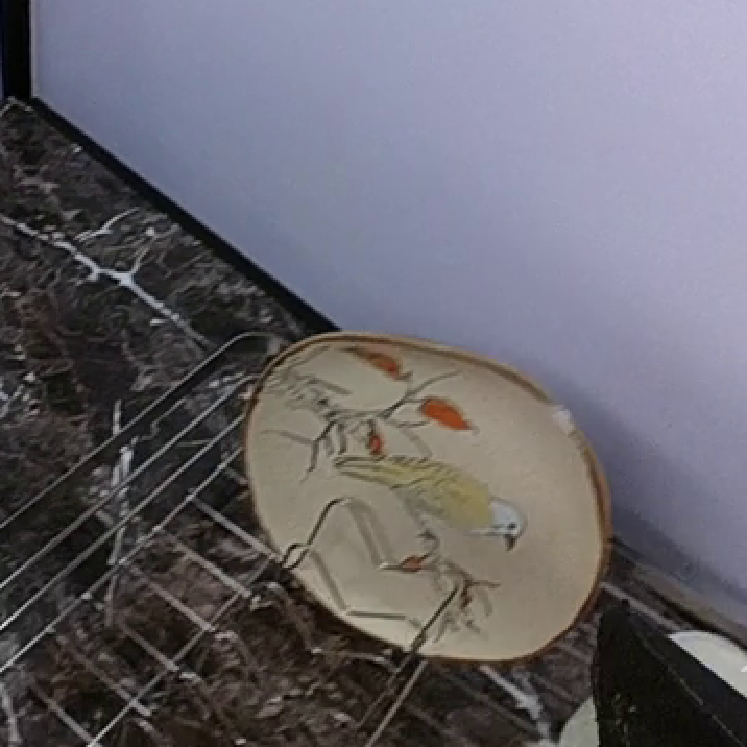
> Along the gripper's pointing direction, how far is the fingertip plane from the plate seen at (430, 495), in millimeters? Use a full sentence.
For the fingertips to be even with the plate seen at (430, 495), the arm must advance 203 mm.
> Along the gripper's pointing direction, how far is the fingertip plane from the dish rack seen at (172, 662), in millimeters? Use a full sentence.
For the fingertips to be even with the dish rack seen at (172, 662), the arm must advance 177 mm.
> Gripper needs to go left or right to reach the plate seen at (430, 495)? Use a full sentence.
To bring the tool in line with the plate seen at (430, 495), nudge it right.
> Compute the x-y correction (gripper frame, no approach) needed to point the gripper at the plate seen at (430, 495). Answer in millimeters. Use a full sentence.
To line the gripper up with the plate seen at (430, 495) in its own frame, it should move 67 mm to the right and 147 mm down.
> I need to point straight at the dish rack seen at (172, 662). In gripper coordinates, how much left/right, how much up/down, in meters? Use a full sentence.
In the gripper's own frame, pointing the fingers straight at the dish rack seen at (172, 662) calls for a shift of 0.069 m to the left and 0.254 m down.
